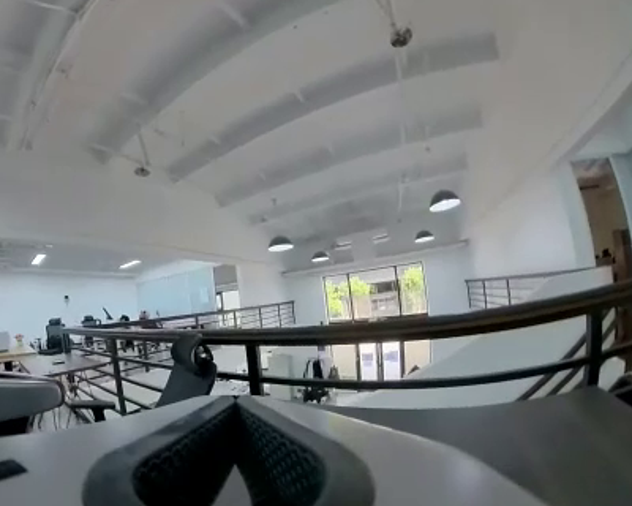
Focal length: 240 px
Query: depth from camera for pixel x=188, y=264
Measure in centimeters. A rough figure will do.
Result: 567 cm
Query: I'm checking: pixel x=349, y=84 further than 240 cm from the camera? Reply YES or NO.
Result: YES
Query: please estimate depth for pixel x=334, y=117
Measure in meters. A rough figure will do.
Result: 3.92 m
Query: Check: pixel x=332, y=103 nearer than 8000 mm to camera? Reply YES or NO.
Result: YES
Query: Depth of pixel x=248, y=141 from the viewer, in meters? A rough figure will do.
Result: 3.74 m
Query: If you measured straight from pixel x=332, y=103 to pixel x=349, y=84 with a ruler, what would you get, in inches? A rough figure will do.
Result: 14 in
